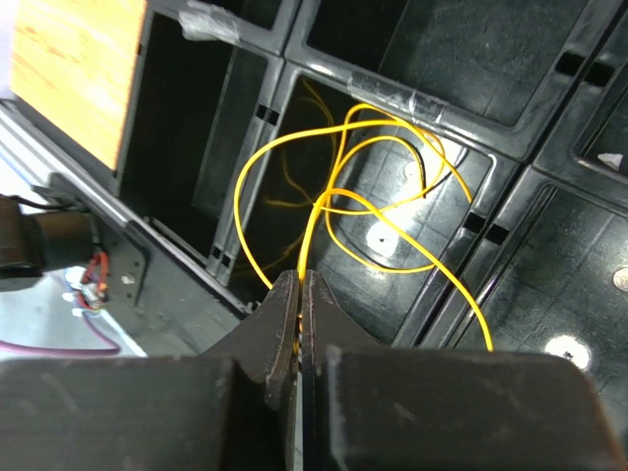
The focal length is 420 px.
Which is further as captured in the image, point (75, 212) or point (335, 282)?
point (75, 212)

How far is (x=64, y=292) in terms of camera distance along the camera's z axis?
52.8 centimetres

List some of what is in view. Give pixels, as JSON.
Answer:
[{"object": "yellow cable", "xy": [309, 232]}]

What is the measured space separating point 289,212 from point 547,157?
0.156 m

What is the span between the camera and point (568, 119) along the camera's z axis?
0.144 meters

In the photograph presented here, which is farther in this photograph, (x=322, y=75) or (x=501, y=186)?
(x=322, y=75)

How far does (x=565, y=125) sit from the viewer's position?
0.145m

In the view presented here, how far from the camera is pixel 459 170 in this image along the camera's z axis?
24.3cm

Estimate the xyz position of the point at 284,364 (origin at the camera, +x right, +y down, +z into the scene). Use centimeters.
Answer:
(-0.5, 2.3, 7.6)

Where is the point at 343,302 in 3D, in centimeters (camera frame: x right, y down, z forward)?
(2.0, 4.8, 30.2)

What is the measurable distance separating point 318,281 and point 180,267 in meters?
0.299

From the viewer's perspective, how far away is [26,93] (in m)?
0.519

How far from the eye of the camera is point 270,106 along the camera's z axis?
21.7 centimetres

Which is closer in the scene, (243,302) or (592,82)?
(592,82)

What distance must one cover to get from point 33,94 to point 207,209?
0.333 metres

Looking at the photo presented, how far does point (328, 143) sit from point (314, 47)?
0.071 metres

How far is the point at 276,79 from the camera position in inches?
8.38

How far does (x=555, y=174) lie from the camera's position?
0.148 meters
